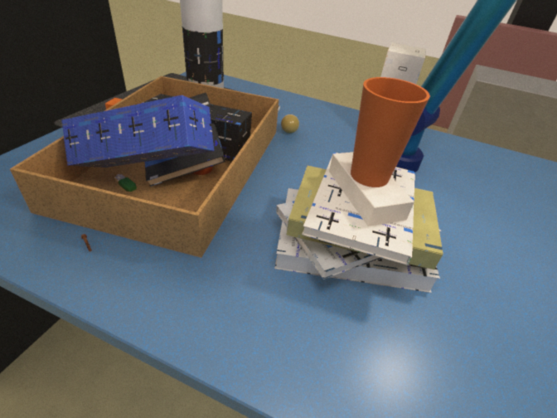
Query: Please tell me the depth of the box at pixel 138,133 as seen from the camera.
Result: ~18.6 inches
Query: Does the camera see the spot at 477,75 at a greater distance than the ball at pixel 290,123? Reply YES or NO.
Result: YES
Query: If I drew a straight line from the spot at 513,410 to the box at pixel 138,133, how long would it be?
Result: ~21.3 inches
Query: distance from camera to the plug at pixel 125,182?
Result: ~21.7 inches
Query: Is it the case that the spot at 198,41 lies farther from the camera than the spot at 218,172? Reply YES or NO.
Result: YES
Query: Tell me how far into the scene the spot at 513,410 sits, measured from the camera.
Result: ~13.7 inches
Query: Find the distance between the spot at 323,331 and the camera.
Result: ~15.8 inches
